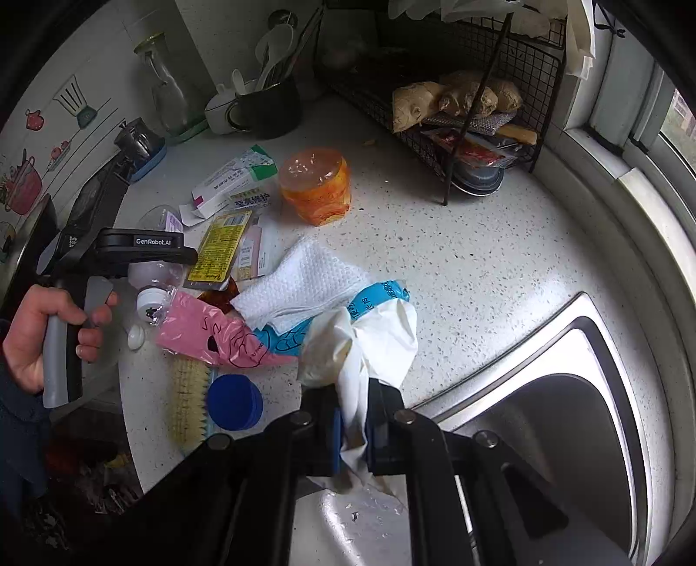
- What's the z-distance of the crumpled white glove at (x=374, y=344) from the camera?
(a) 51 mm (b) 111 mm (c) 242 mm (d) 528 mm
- (b)
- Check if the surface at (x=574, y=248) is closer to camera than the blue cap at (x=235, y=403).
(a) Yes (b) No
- (b)
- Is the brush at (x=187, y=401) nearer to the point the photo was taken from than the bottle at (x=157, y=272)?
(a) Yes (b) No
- (a)
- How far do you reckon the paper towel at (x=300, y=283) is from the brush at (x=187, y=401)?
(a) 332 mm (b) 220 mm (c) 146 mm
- (c)
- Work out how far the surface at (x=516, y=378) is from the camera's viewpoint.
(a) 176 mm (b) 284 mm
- (a)
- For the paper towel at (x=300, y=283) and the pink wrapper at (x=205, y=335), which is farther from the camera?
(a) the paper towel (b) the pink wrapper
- (a)
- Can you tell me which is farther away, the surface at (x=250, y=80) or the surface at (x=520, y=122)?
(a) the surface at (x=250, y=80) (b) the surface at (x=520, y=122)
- (a)
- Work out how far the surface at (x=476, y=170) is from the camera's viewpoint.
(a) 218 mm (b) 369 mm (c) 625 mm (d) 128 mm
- (a)
